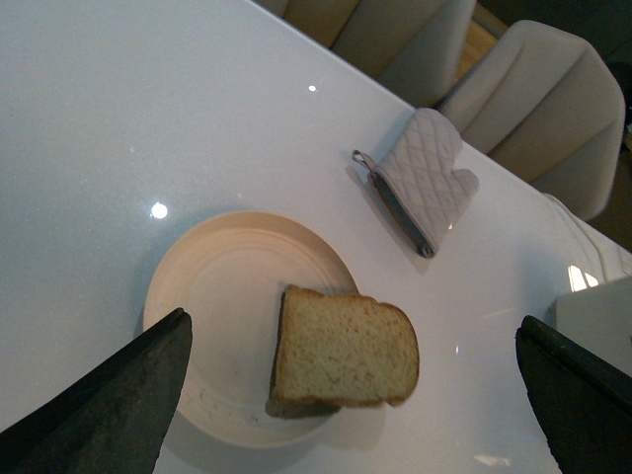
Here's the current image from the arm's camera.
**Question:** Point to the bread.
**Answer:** (343, 348)

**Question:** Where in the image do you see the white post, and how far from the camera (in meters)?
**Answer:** I can't see the white post here.

